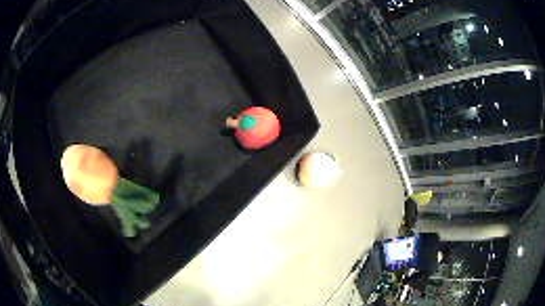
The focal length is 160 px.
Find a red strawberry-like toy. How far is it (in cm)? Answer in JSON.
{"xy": [256, 126], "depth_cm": 26.0}
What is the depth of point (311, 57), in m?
0.489
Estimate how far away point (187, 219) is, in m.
0.215
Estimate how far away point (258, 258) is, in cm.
32.1
